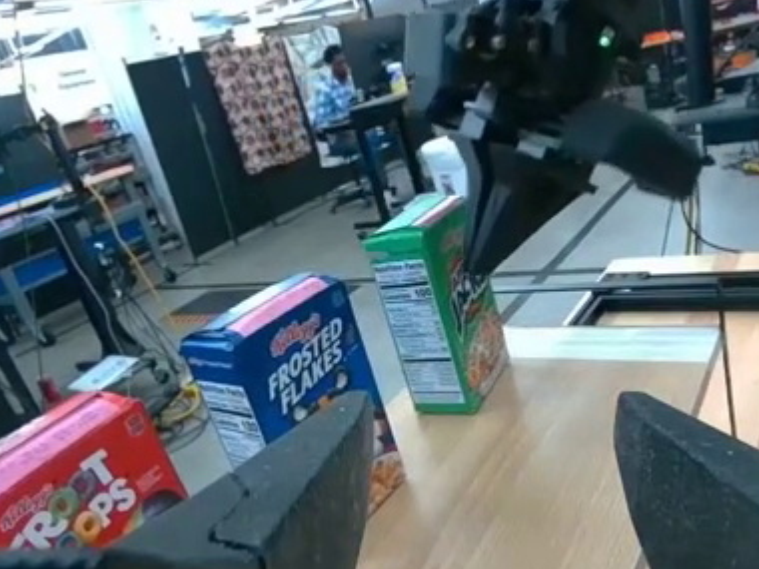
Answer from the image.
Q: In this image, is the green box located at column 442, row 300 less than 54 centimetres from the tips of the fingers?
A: yes
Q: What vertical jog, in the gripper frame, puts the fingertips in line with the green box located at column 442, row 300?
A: down by 7.0 centimetres
